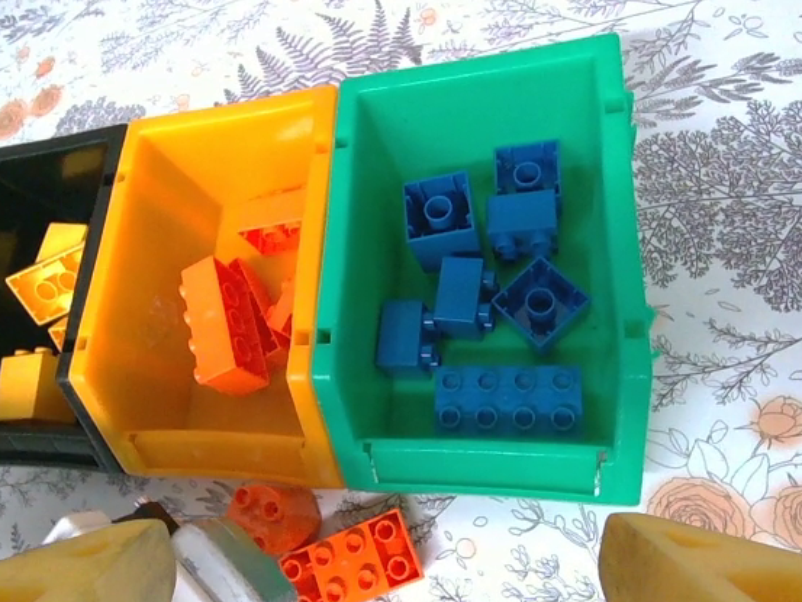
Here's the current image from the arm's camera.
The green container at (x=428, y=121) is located 21.8 centimeters from the end effector's fingertips.
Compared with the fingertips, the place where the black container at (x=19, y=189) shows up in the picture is higher.
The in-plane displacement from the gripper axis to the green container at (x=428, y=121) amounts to 2.3 centimeters right and 4.7 centimeters up.
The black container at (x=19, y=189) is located 36.7 centimeters from the end effector's fingertips.
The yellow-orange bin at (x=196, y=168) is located 27.5 centimeters from the end effector's fingertips.
